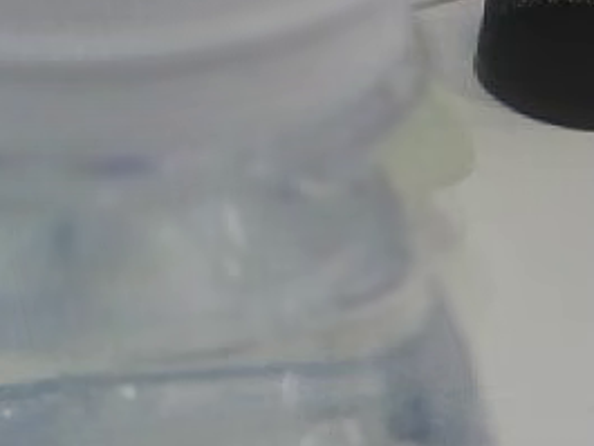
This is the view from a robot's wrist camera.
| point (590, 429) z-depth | 294 mm. |
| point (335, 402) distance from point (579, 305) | 83 mm. |
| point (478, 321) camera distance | 324 mm. |
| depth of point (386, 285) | 329 mm. |
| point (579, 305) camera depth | 332 mm. |
